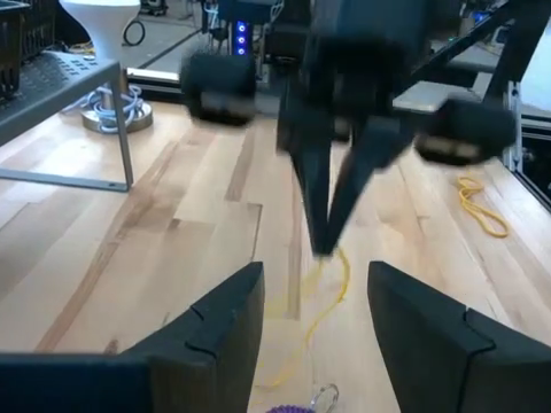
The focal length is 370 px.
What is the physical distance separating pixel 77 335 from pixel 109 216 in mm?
143

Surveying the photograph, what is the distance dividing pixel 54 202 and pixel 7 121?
0.183 m

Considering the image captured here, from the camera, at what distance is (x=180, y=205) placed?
39.7 centimetres

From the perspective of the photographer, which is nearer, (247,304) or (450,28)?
(247,304)

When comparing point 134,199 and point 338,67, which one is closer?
point 338,67

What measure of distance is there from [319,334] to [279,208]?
0.548ft

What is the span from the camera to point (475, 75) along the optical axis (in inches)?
35.98

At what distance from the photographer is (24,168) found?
0.432m

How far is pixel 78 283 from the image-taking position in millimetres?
295

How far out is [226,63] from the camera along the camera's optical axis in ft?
0.638

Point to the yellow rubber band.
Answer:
(344,282)

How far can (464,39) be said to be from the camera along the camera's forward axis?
584 mm

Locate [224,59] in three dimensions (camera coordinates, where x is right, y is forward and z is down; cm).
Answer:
(-2.7, 19.6, -7.7)

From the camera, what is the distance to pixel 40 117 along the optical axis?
0.248m

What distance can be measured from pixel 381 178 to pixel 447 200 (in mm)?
86

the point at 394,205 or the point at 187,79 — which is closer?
the point at 187,79

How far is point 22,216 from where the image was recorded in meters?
0.359

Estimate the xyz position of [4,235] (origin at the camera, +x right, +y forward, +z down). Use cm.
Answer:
(-24.2, 33.5, 2.6)
